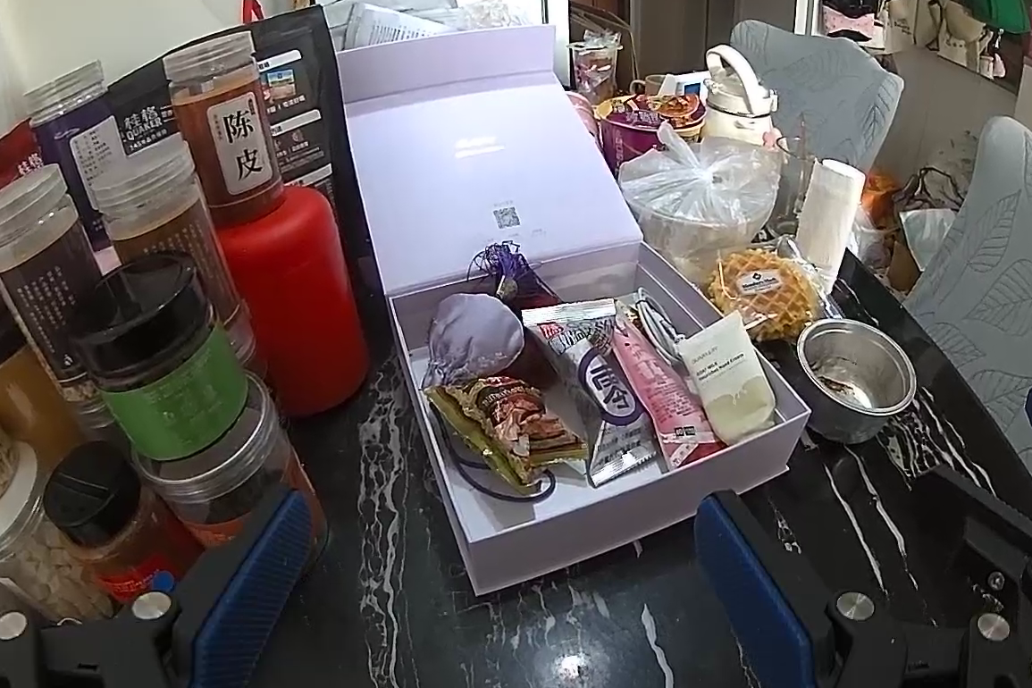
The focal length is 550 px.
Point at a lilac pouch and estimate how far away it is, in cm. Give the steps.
Location: (474, 340)
Edge pixels: (429, 341), (522, 332)
Size in pixels = √((522 − 429)² + (341 − 332)²) = 93 px
Real size ≈ 6.2 cm
Distance = focal length × real size ÷ size in pixels = 550 × 6.2 ÷ 93 = 36.7 cm
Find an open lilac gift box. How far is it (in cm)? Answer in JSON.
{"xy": [595, 546], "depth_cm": 29.4}
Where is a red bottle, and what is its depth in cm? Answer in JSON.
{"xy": [291, 296], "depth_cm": 33.6}
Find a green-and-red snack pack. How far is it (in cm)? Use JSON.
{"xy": [510, 430], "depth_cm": 30.8}
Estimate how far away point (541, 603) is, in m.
0.282
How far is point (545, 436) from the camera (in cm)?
33.5
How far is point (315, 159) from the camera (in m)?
0.417
